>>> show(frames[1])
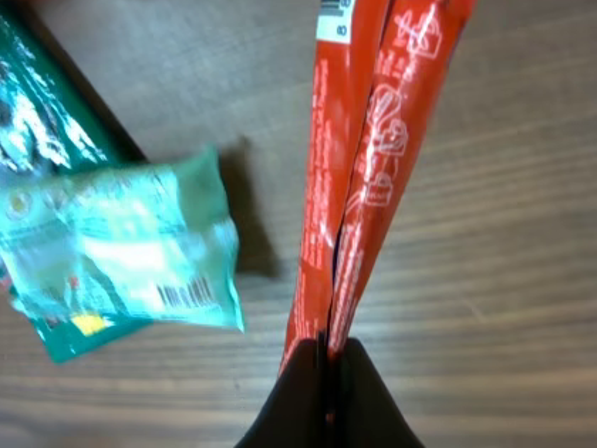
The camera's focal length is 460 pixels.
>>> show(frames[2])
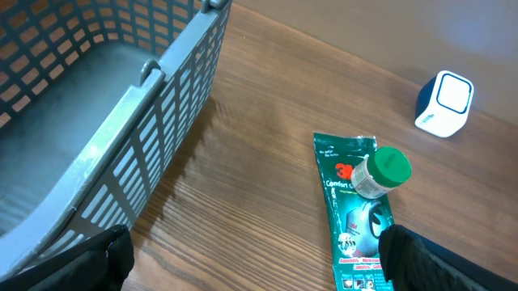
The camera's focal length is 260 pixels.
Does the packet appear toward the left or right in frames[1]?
Left.

